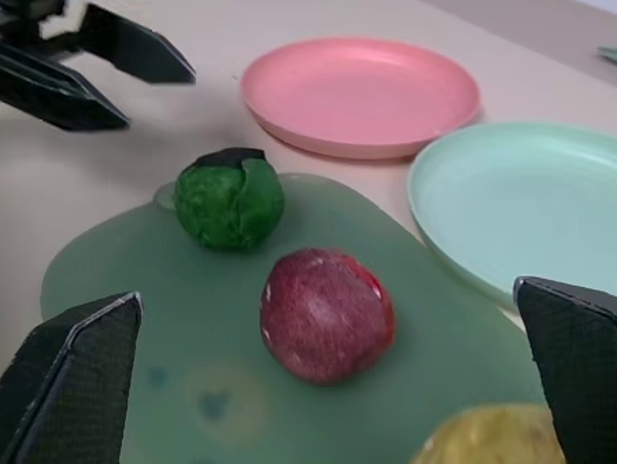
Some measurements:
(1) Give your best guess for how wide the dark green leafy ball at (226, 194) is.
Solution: approx. 2.3in
